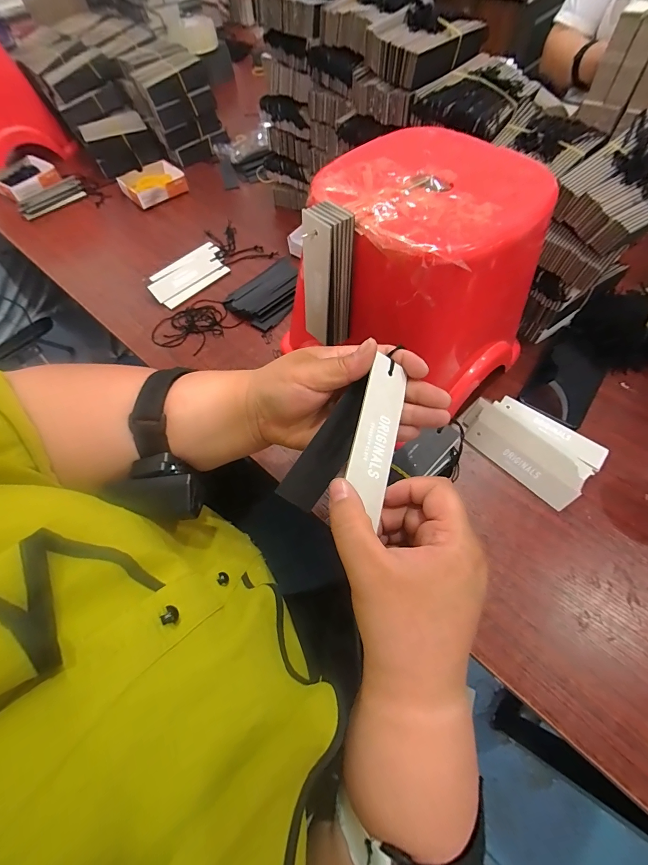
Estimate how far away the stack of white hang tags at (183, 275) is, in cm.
58.8
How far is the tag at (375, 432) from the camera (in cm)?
22.9
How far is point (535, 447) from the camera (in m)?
0.392
